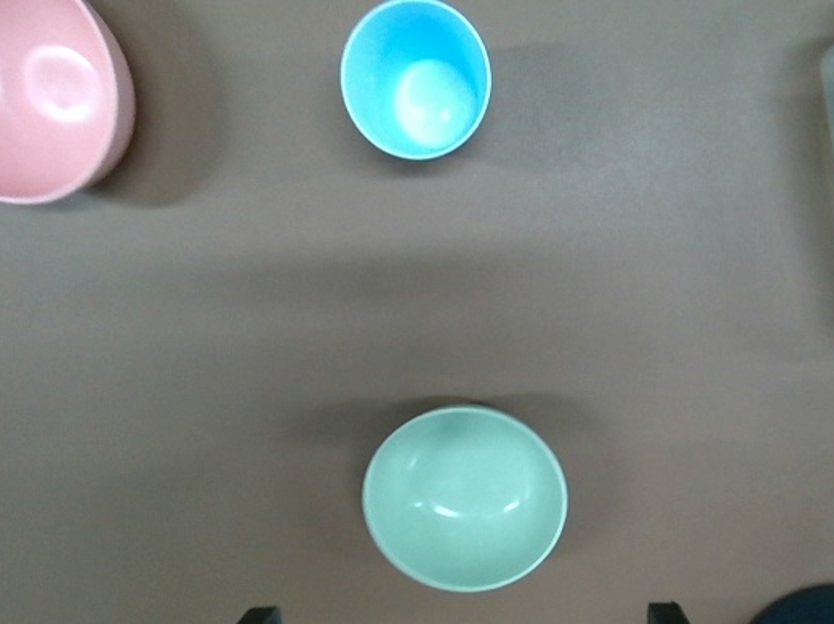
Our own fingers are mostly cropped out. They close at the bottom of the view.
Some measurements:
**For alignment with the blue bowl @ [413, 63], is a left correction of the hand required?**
Yes

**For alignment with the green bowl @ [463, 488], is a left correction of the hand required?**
Yes

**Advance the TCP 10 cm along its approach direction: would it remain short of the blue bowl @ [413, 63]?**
Yes

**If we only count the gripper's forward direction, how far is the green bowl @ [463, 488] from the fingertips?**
Around 28.9 cm forward.

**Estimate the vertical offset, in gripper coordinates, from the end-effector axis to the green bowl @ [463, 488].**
It's 4.9 cm down in the gripper's frame.

